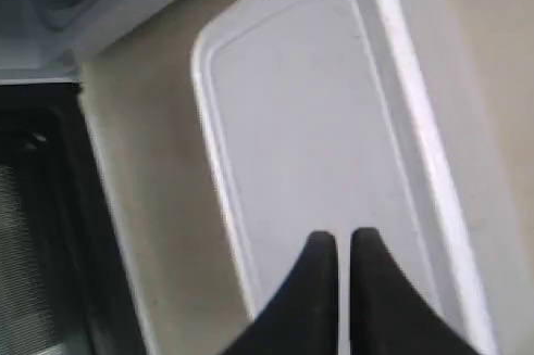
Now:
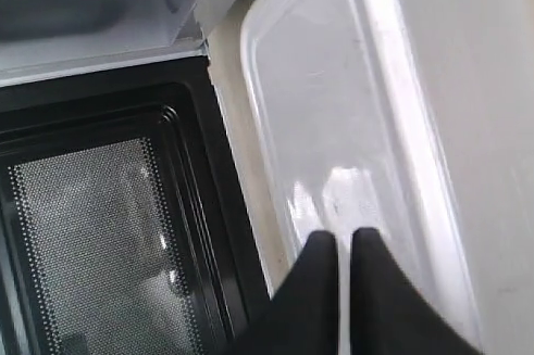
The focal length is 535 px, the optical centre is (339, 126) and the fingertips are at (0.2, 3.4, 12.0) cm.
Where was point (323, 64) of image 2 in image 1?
[311, 61]
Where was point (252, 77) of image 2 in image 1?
[204, 81]
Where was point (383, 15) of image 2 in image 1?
[391, 15]
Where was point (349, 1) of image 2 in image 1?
[352, 5]
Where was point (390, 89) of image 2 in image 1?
[400, 74]
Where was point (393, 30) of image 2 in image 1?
[399, 27]
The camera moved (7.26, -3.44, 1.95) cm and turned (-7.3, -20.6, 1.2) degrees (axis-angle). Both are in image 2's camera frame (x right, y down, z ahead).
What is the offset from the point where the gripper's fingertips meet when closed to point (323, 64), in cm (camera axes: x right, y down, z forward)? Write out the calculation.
Same point in image 1: (311, 61)
Lens distortion: small
Corrected for the turn = (311, 61) rotated by (7.3, 20.6, -1.2) degrees = (509, -17)
Shift in x = 509 − 323 = 186 px
Pixels from centre = 509 − 339 = 170 px
Depth = (focal length × move right − pixels from centre × move ahead) / shift = (535 × 7.26 − 170 × 1.95) / 186 = (3884.1 − 331.5) / 186 = 3552.6 / 186 = 19.1 cm
Right of the camera = (x − centre x) × depth / focal length = (323 − 339) × 19.1 / 535 = -0.6 cm
Down from the camera = (y − centre y) × depth / focal length = (64 − 126) × 19.1 / 535 = -2.2 cm
From the fingertips = (right, down, depth) − fingertips = (-0.6, -2.2, 19.1) − (0.2, 3.4, 12.0) = (-0.8, -5.6, 7.1) cm
Between the fingers? no
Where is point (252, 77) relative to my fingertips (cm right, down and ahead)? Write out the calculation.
Same point in image 1: (204, 81)
Lens distortion: small
Corrected for the turn = (204, 81) rotated by (7.3, 20.6, -1.2) degrees = (397, 13)
Shift in x = 397 − 252 = 145 px
Pixels from centre = 397 − 339 = 58 px
Depth = (focal length × move right − pixels from centre × move ahead) / shift = (535 × 7.26 − 58 × 1.95) / 145 = (3884.1 − 113.1) / 145 = 3771 / 145 = 26.0 cm
Right of the camera = (x − centre x) × depth / focal length = (252 − 339) × 26.0 / 535 = -4.2 cm
Down from the camera = (y − centre y) × depth / focal length = (77 − 126) × 26.0 / 535 = -2.4 cm
From the fingertips = (right, down, depth) − fingertips = (-4.2, -2.4, 26.0) − (0.2, 3.4, 12.0) = (-4.4, -5.8, 14.0) cm
Between the fingers? no
